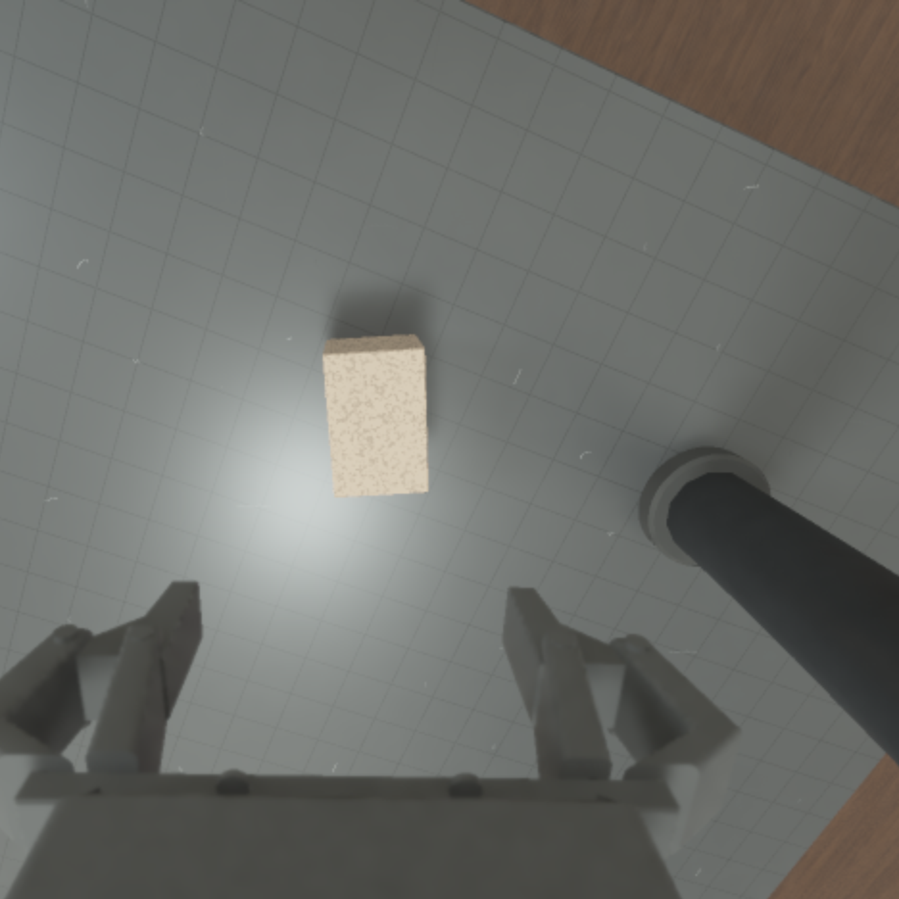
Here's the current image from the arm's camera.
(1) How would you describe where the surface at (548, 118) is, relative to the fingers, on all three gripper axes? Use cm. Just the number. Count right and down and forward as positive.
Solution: [11.8, -15.5, 30.7]
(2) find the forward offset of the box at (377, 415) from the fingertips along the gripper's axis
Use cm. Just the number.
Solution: 24.1
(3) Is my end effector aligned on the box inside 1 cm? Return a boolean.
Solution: False
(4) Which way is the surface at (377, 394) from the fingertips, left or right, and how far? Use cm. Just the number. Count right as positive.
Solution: 1.2
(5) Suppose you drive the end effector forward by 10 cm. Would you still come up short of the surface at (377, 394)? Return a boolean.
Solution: True
